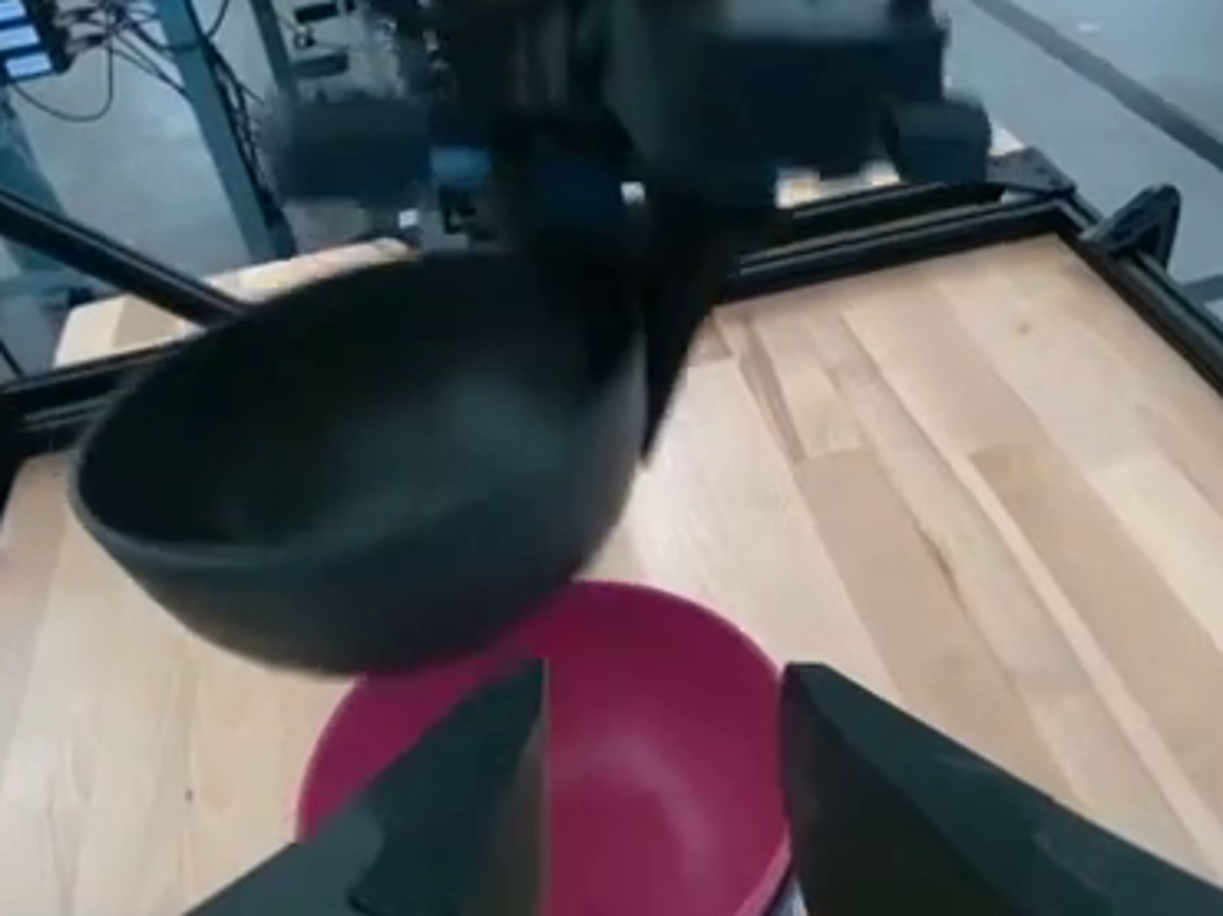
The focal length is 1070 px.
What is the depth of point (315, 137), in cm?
23.3
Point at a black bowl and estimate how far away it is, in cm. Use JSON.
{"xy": [358, 467], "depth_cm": 33.3}
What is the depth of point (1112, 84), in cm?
281.5
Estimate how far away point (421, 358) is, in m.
0.34
